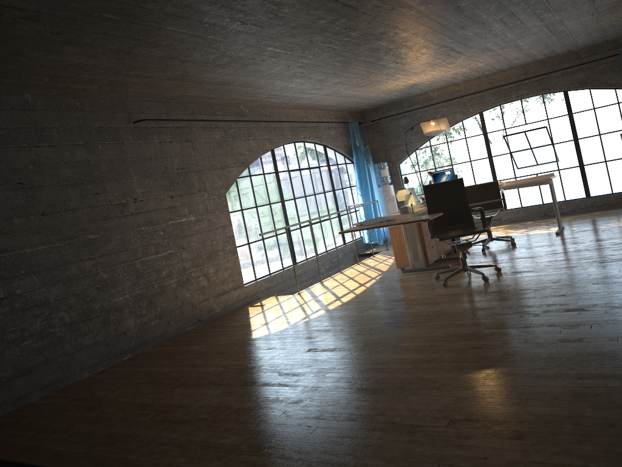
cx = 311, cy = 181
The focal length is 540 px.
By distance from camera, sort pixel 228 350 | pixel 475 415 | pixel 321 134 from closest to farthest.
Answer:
pixel 475 415, pixel 228 350, pixel 321 134

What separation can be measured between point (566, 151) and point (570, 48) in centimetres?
1275

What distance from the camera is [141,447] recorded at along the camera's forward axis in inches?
116

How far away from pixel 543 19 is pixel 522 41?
947 millimetres

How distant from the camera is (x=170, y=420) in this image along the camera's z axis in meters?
3.24

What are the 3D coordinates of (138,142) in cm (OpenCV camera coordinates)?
(-181, -41, 565)

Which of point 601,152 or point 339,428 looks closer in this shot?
point 339,428

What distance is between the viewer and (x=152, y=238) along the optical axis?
5.57m

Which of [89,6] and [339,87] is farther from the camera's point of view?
[339,87]

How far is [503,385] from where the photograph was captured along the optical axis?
9.11ft

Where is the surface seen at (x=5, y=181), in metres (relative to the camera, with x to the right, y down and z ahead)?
(-2.51, 0.00, 4.41)

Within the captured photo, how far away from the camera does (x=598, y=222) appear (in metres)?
7.31

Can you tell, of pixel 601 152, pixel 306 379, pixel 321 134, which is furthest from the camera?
pixel 601 152

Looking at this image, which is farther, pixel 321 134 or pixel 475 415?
pixel 321 134

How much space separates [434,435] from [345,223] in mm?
33720

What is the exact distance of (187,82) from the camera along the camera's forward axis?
5396 mm

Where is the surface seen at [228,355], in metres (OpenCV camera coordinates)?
(-0.68, 1.44, 4.43)

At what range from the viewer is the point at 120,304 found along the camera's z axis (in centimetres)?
511

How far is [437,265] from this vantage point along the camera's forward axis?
21.5 feet

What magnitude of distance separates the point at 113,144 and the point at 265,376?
2.92 m

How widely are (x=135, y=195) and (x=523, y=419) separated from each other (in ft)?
13.9

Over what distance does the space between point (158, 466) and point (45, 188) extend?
2.90m

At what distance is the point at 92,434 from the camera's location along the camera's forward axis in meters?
3.28
